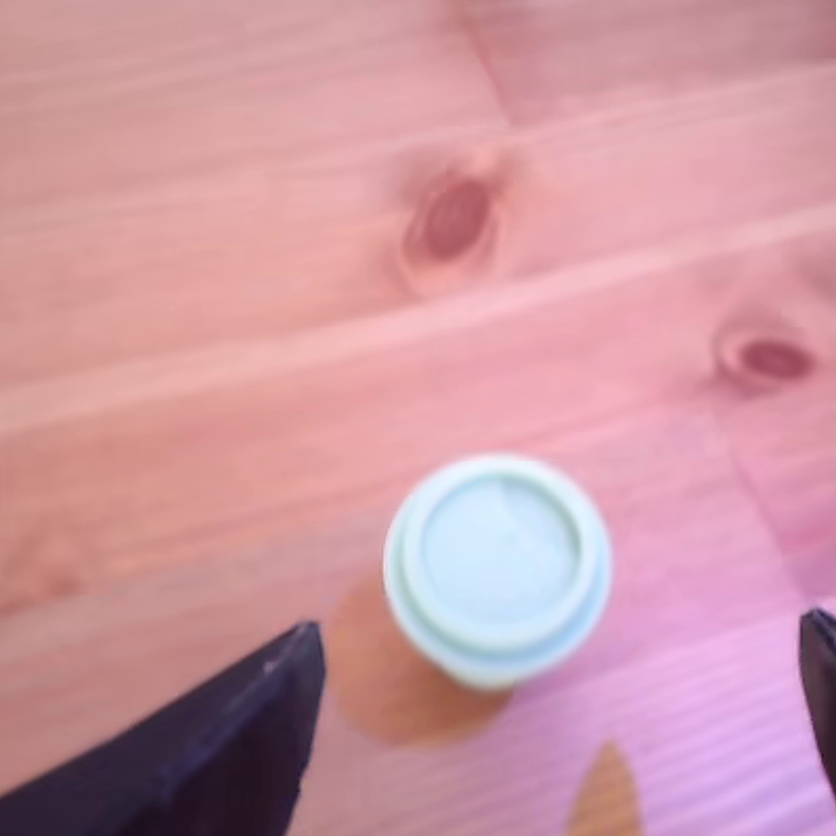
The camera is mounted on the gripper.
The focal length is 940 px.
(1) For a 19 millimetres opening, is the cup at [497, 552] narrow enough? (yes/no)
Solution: No.
